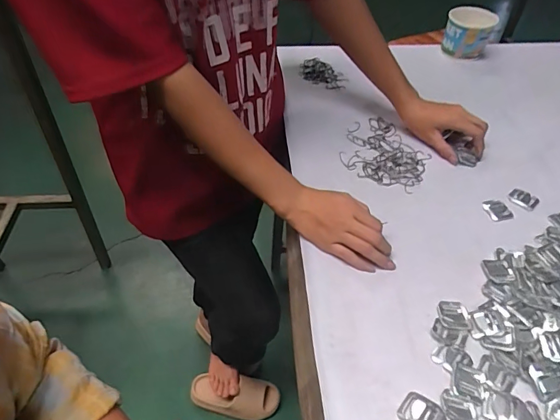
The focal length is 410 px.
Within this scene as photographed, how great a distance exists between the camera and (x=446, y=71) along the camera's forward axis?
0.839 meters

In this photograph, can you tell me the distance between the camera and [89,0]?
0.403 meters

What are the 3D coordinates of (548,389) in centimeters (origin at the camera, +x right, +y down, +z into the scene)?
(25.5, 17.1, 41.4)

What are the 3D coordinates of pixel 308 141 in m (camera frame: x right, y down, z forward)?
(0.044, -0.110, 0.674)

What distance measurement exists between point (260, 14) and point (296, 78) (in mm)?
278

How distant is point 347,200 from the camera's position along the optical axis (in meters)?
0.520

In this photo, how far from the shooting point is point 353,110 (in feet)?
2.362

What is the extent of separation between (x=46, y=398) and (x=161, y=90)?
31.2 cm

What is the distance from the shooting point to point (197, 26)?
0.469m

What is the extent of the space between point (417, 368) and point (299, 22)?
585mm

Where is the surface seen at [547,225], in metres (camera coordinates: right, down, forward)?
(0.347, 0.020, 0.565)

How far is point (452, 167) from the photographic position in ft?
2.101

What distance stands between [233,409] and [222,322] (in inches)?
15.80

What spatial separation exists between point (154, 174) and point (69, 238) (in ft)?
3.248

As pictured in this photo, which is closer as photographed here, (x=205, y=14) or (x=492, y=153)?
(x=205, y=14)

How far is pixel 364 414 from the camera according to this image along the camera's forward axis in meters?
0.394

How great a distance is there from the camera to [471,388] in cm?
41.4

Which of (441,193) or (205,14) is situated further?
(441,193)

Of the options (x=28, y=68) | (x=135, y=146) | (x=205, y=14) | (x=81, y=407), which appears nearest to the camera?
(x=81, y=407)

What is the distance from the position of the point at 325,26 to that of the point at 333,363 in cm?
61.2

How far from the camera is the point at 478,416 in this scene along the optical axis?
0.396m

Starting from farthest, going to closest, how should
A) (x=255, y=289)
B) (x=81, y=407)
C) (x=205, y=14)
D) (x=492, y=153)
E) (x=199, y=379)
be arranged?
1. (x=199, y=379)
2. (x=255, y=289)
3. (x=492, y=153)
4. (x=205, y=14)
5. (x=81, y=407)
